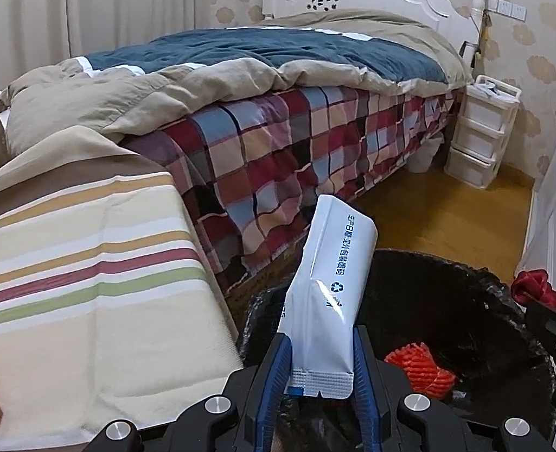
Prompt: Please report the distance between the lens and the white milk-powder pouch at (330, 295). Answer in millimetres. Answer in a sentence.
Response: From the lens, the white milk-powder pouch at (330, 295) is about 120 millimetres away.

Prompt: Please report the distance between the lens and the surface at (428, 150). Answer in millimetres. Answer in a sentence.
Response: From the lens, the surface at (428, 150) is about 1541 millimetres away.

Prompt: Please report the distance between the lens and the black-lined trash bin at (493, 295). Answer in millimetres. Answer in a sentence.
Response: From the lens, the black-lined trash bin at (493, 295) is about 266 millimetres away.

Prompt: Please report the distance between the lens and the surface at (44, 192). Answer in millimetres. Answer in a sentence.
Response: From the lens, the surface at (44, 192) is about 279 millimetres away.

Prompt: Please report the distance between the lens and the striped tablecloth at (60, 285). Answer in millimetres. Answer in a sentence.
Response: From the lens, the striped tablecloth at (60, 285) is about 190 millimetres away.

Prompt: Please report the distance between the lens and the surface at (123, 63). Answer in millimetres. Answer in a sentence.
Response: From the lens, the surface at (123, 63) is about 769 millimetres away.

